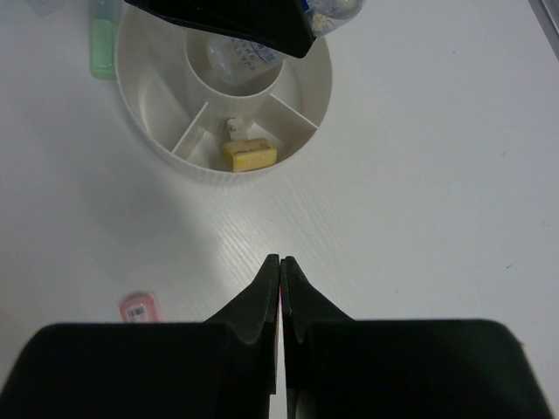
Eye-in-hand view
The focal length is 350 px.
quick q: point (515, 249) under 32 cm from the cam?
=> No.
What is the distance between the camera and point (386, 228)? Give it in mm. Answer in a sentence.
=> From the viewpoint of this photo, point (386, 228) is 360 mm away.
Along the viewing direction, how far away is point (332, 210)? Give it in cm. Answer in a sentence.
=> Relative to the camera, point (332, 210) sits at a depth of 34.5 cm.
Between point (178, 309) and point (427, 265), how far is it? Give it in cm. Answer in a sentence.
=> The actual distance between point (427, 265) and point (178, 309) is close to 25.9 cm.
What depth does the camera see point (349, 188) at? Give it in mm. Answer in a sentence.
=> The z-distance from the camera to point (349, 188) is 351 mm.
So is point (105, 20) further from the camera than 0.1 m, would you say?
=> Yes.
